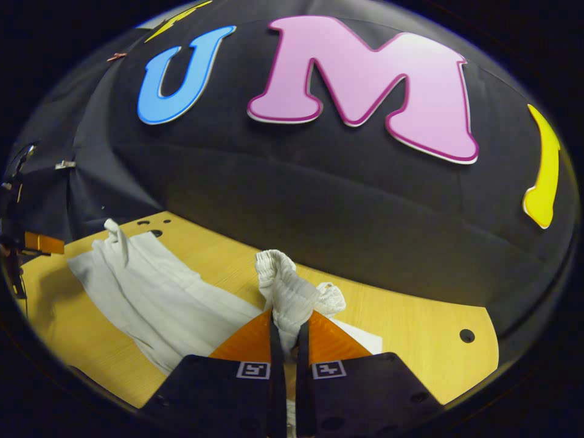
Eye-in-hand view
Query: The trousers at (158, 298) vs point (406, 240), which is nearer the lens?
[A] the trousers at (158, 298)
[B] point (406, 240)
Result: A
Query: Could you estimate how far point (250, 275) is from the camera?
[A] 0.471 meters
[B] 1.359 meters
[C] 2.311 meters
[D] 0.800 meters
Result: A
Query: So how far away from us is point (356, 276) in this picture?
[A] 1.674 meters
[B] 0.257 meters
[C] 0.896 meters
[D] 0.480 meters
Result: D
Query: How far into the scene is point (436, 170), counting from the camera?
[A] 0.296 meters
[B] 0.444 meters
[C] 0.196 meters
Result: A
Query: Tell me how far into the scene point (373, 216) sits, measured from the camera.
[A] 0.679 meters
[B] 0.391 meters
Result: B
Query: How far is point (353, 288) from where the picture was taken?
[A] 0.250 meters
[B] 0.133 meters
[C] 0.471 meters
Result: C
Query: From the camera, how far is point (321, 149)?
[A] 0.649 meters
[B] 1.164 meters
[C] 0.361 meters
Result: C
